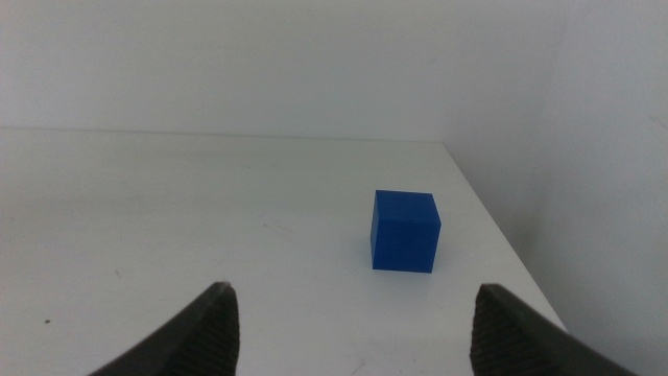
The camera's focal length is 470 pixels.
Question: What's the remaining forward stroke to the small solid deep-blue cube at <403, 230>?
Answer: ~23.7 centimetres.

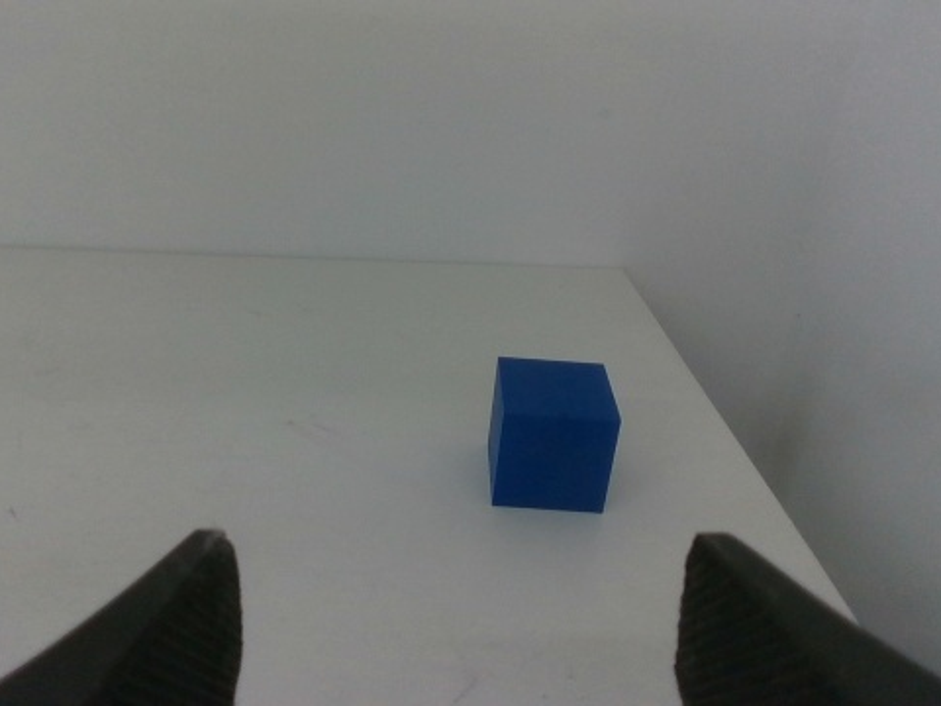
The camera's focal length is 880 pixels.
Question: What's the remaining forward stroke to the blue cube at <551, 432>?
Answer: ~23.7 centimetres.

